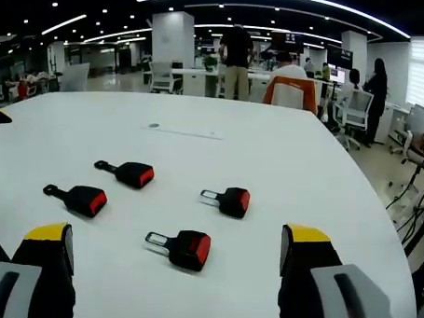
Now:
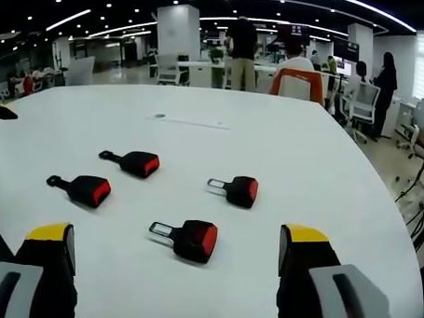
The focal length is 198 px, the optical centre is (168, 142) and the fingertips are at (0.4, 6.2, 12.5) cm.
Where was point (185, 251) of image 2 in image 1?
[180, 260]
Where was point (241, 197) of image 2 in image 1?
[234, 207]
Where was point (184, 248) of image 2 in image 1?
[179, 257]
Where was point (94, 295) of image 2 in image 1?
[93, 301]
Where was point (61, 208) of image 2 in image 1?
[59, 216]
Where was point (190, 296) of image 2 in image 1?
[185, 302]
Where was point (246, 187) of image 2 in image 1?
[238, 198]
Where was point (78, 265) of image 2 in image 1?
[76, 267]
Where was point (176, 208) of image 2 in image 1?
[171, 218]
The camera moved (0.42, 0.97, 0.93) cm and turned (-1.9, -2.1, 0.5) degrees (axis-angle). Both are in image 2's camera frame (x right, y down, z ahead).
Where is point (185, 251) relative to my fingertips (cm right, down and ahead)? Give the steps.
Same point in image 1: (180, 260)
Lens distortion: too large to triangulate
Depth ≈ 21.3 cm
Right of the camera ≈ 2.1 cm
Down from the camera ≈ 13.2 cm
Offset = (right, down, depth) − fingertips = (2.1, 13.2, 21.3) − (0.4, 6.2, 12.5) = (1.7, 7.0, 8.8) cm
Between the fingers? no
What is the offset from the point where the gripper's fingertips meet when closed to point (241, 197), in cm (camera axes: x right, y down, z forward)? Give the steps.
Same point in image 1: (234, 207)
Lens distortion: small
Without the rotation = (234, 207) rotated by (1.9, 2.1, -0.5) degrees = (242, 200)
Disparity in y = 200 − 197 = 3 px, too small to triangulate
Depth ≈ 29.5 cm
Right of the camera ≈ 11.9 cm
Down from the camera ≈ 8.8 cm
Offset = (right, down, depth) − fingertips = (11.9, 8.8, 29.5) − (0.4, 6.2, 12.5) = (11.5, 2.6, 17.0) cm
Between the fingers? no
